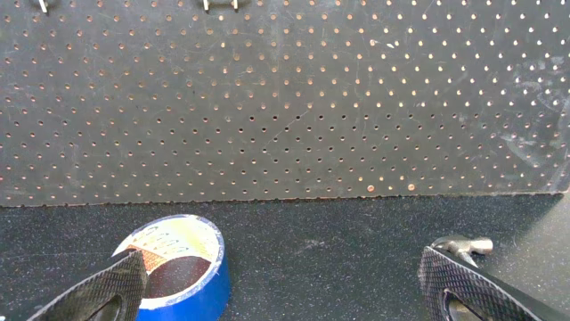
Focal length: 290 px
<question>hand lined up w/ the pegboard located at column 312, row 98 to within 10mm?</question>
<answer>No</answer>
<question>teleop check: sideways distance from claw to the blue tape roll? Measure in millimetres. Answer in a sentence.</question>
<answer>Centering the tool tip on the blue tape roll calls for a sideways translation of 63mm to the left.</answer>
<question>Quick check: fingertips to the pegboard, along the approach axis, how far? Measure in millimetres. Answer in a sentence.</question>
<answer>The along-axis distance from the fingertips to the pegboard works out to 241mm.</answer>
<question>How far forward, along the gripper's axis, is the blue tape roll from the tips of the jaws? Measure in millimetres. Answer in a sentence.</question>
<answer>Along the tool axis, the blue tape roll sits beyond the tool tip by 63mm.</answer>
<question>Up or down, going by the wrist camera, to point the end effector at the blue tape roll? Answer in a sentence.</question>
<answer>The gripper, to aim squarely at the blue tape roll, must move in the image down.</answer>
